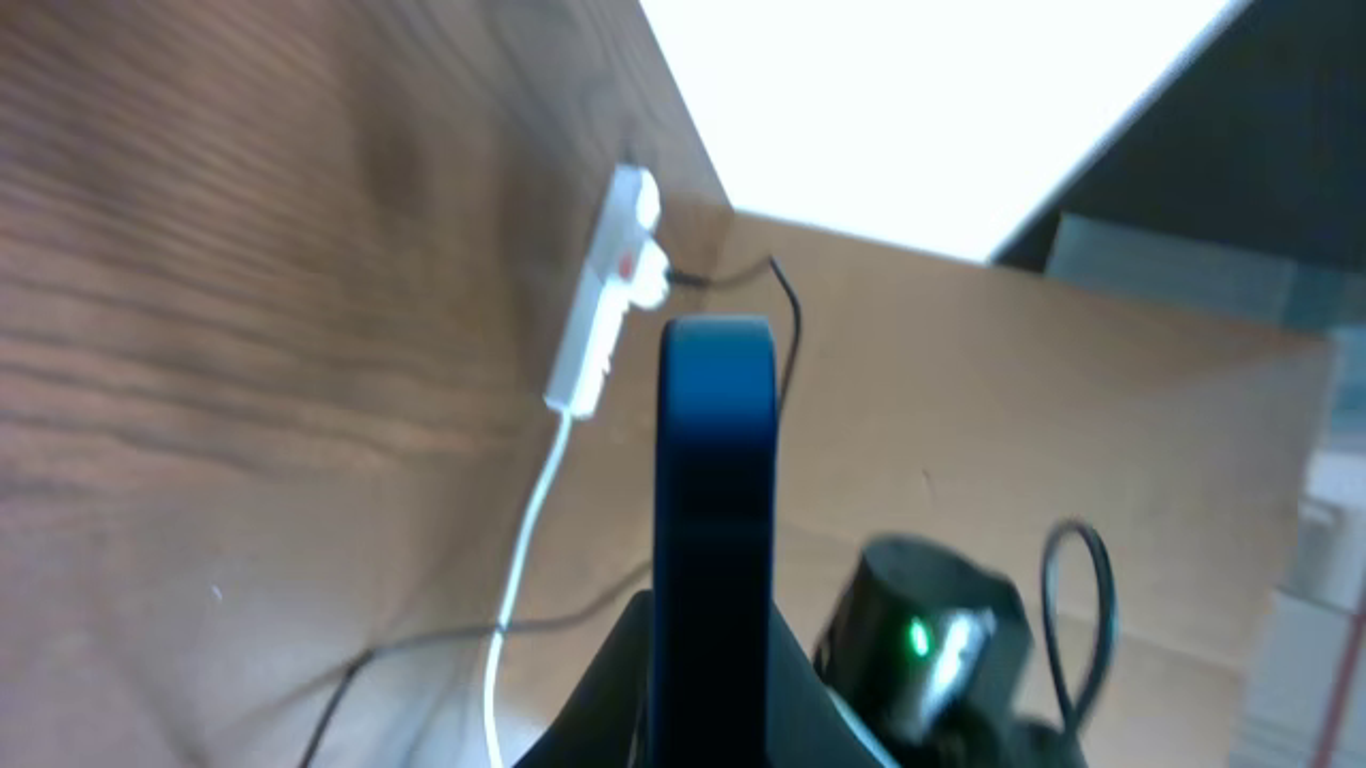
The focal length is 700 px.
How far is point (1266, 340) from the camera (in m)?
0.81
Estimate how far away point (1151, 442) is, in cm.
83.3
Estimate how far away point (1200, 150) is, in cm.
64.7
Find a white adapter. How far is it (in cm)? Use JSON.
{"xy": [624, 278], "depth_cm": 54.2}
